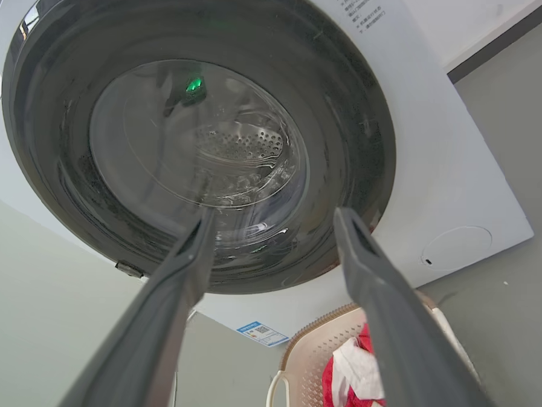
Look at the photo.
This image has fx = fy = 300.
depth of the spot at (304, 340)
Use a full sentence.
The spot at (304, 340) lies at roughly 55.9 centimeters from the camera.
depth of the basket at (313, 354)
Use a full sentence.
The basket at (313, 354) lies at roughly 56.6 centimeters from the camera.
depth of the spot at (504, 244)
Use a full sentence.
The spot at (504, 244) lies at roughly 49.0 centimeters from the camera.
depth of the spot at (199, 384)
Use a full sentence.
The spot at (199, 384) lies at roughly 94.7 centimeters from the camera.
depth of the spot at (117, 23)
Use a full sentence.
The spot at (117, 23) lies at roughly 28.7 centimeters from the camera.
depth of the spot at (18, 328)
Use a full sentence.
The spot at (18, 328) lies at roughly 119.9 centimeters from the camera.
